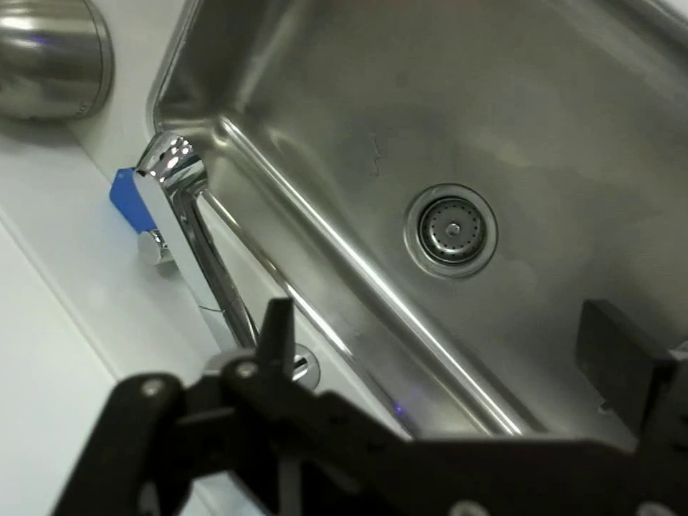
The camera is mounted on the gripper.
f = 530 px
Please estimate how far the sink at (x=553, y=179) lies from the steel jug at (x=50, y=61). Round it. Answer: approx. 58cm
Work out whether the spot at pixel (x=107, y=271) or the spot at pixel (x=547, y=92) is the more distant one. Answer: the spot at pixel (x=107, y=271)
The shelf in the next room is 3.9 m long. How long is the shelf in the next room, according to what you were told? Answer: The shelf in the next room is 3.9 m long.
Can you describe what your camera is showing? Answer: My black gripper is above a metal sink with a round drain, next to a chrome faucet on a white surface with a blue object and a metal container nearby.
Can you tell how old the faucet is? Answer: No, I can't tell its age.
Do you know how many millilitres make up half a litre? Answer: 500 millilitres
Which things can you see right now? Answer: I can see a sink, a drain, a faucet, a blue object, a metal container, a white surface and my gripper.
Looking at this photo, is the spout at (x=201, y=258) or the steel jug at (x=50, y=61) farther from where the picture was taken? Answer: the steel jug
